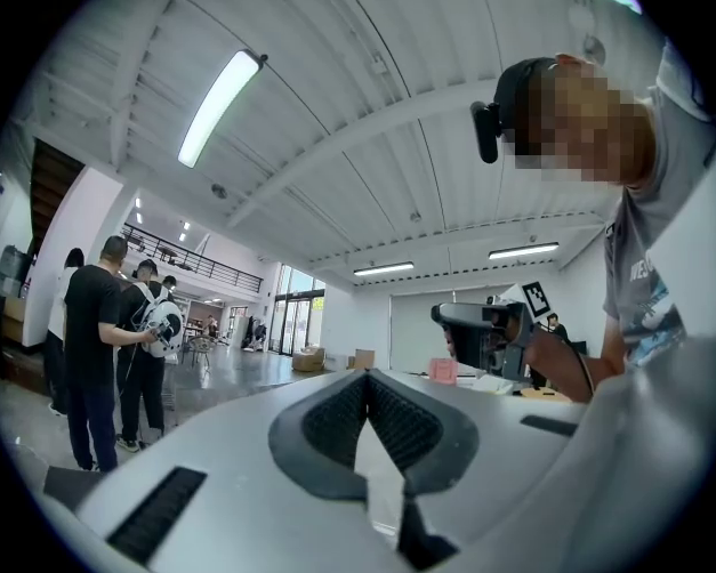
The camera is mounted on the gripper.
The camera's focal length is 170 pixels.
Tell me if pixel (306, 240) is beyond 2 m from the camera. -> Yep.
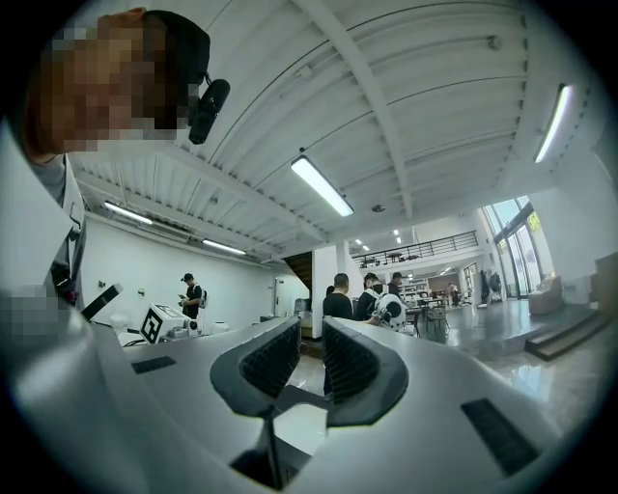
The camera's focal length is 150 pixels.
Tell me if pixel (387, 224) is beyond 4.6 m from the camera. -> Nope.
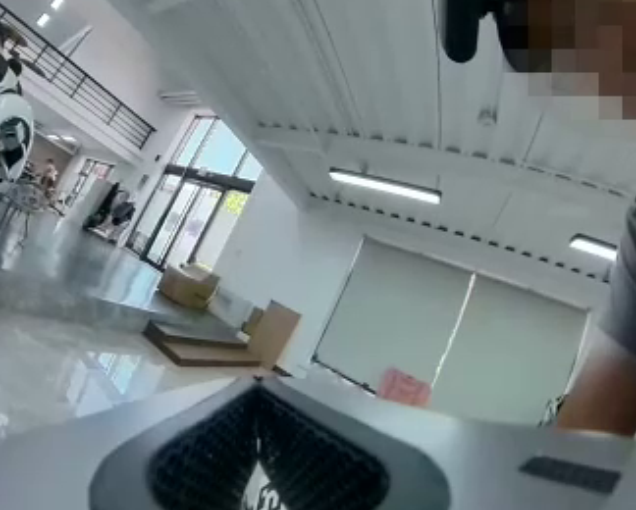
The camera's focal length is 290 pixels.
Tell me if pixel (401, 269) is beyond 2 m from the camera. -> Yep.
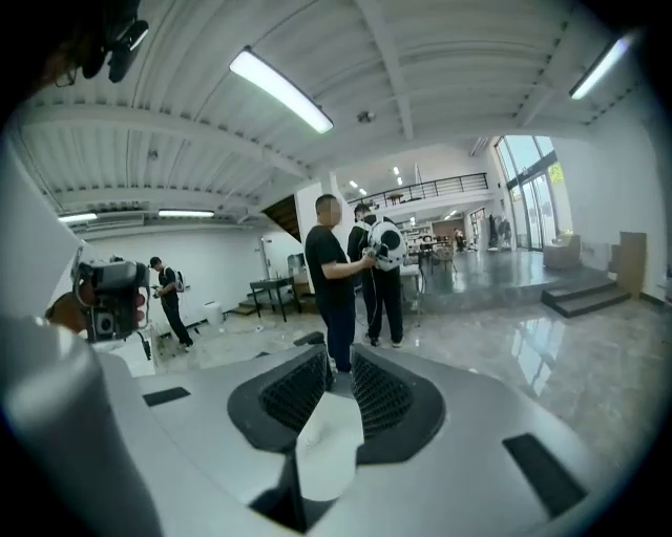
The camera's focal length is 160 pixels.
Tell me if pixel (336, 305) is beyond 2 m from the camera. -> Nope.
